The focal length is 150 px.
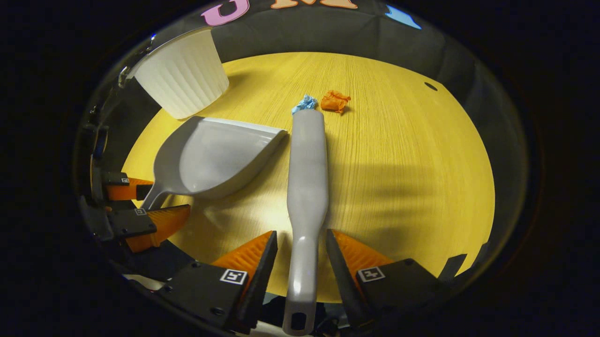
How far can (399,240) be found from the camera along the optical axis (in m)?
0.125

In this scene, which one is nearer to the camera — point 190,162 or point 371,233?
point 371,233

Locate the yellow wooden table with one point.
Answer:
(412,164)

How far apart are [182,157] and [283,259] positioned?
225 millimetres

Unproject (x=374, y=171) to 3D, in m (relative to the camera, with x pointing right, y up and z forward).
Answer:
(0.086, 0.015, 0.155)

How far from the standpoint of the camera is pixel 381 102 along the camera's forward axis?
0.188 m

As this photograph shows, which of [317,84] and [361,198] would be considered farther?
[317,84]

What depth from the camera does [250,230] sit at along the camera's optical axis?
15.2 cm

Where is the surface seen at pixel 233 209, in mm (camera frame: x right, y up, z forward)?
(-71, -34, 163)

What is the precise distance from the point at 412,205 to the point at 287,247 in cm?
14.5

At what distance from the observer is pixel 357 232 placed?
5.38 inches

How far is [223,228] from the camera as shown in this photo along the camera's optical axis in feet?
0.517

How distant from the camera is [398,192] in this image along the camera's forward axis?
0.142 metres

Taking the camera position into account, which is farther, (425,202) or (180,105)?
(180,105)

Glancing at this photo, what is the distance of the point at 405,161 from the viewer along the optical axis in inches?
5.93

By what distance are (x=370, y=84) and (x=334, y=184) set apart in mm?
242

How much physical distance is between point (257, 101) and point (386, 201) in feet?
0.822

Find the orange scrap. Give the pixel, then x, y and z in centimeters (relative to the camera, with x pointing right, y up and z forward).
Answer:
(334, 101), at (5.3, 12.7, 17.9)

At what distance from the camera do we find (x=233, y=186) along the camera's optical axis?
0.157 meters

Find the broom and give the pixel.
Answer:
(307,159)

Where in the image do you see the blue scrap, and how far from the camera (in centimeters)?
[305,103], 19.0 centimeters
